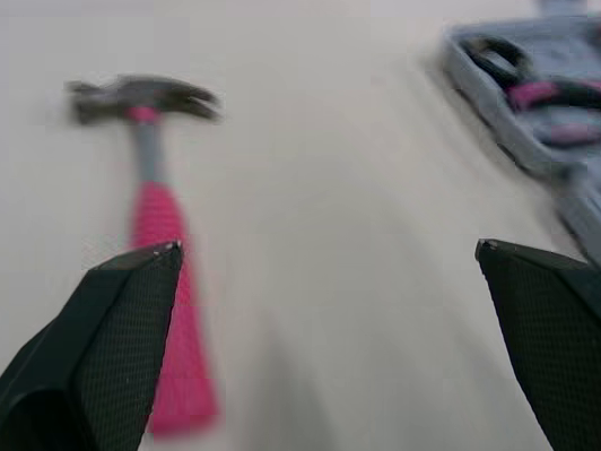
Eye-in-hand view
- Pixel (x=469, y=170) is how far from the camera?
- 23.4 cm
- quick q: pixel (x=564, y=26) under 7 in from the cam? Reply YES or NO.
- NO
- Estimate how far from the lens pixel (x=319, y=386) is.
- 16.2 cm
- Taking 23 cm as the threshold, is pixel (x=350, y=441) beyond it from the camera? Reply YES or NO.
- NO
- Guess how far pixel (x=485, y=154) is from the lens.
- 24.3 cm
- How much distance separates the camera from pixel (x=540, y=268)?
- 7.8 cm
